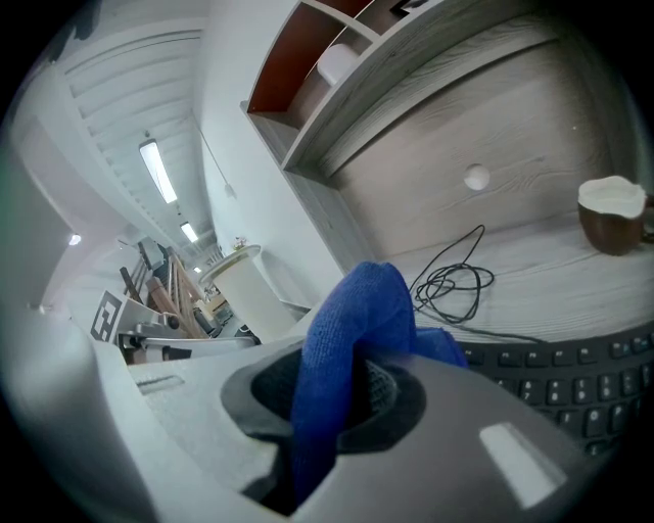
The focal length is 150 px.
Input: What's the depth to the blue cloth at column 352, row 318? Not visible? Then just say null.
Output: 8.0 cm
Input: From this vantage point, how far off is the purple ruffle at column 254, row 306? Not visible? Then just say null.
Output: null
Input: what is distance of point column 199, row 209 to the camera
Output: 270.1 cm
